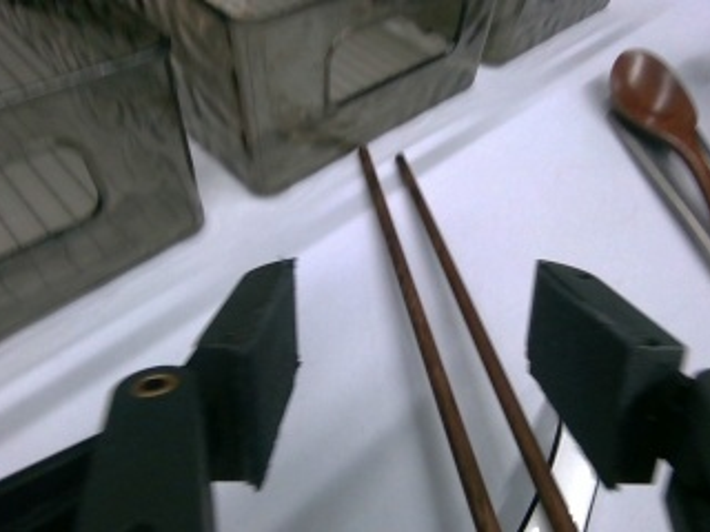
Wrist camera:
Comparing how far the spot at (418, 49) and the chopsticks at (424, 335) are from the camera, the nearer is the chopsticks at (424, 335).
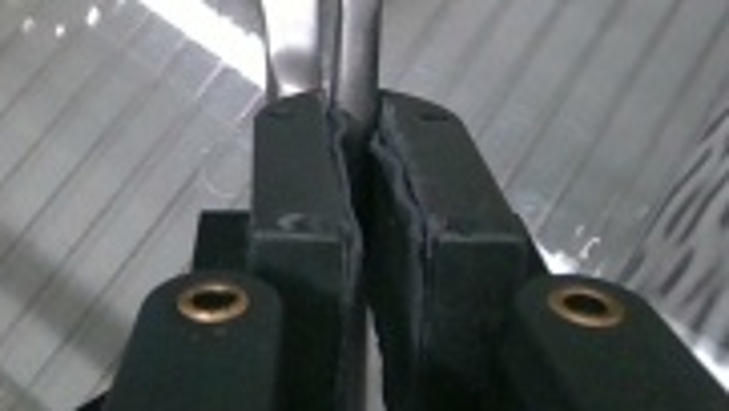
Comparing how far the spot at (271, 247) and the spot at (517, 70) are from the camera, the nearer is the spot at (271, 247).
